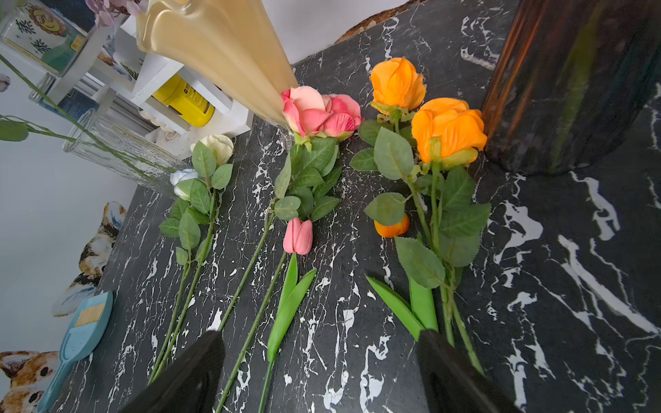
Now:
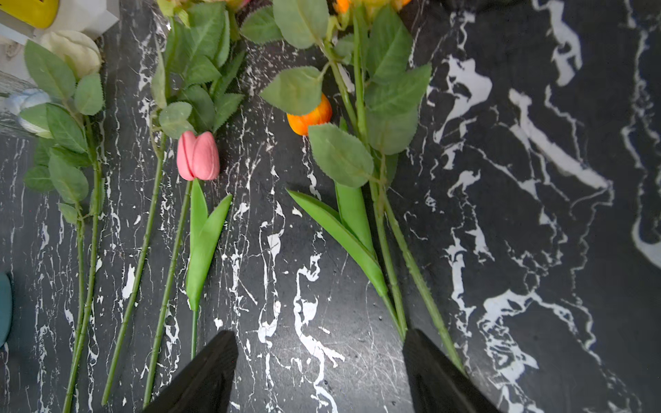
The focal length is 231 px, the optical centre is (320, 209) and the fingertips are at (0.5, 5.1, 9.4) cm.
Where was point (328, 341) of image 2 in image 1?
out of view
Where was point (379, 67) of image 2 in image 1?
[450, 201]
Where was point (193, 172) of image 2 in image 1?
[294, 248]
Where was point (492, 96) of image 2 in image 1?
[543, 237]
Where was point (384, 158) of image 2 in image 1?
[453, 270]
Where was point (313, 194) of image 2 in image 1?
[387, 283]
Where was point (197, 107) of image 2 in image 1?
[302, 200]
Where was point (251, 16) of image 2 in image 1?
[357, 154]
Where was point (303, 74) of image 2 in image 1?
[392, 197]
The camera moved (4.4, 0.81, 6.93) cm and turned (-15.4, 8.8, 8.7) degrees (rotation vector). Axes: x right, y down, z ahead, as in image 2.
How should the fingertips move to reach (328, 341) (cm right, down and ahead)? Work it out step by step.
Same point in image 1: out of view, so can't triangulate
Depth ≈ 18.8 cm
Right of the camera ≈ 0.6 cm
Down from the camera ≈ 10.0 cm
From the fingertips = (right, down, depth) - fingertips = (0.6, 10.0, 18.8) - (0.5, 5.1, 9.4) = (0.1, 4.9, 9.4) cm
Is that point where the fingertips would close? no
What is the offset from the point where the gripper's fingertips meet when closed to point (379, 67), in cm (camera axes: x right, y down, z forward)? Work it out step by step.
Same point in image 1: (450, 201)
Lens distortion: small, but non-square pixels can throw off triangulation
Depth ≈ 16.9 cm
Right of the camera ≈ 4.3 cm
Down from the camera ≈ -9.7 cm
From the fingertips = (right, down, depth) - fingertips = (4.3, -9.7, 16.9) - (0.5, 5.1, 9.4) = (3.8, -14.8, 7.5) cm
Is that point where the fingertips would close? no
